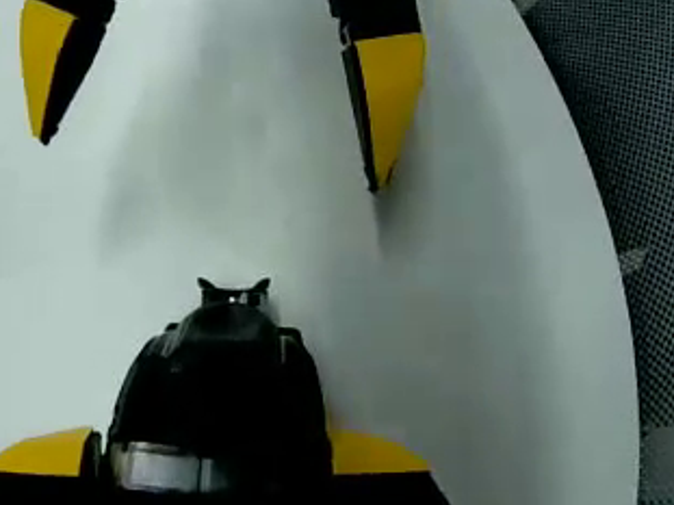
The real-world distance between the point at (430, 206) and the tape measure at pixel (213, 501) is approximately 166 millimeters.
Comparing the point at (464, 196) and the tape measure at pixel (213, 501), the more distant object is the point at (464, 196).
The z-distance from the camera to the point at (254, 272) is 182 millimeters.
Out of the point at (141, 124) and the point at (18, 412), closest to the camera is the point at (18, 412).
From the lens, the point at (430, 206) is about 210 millimeters away.
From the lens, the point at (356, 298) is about 187 millimeters away.
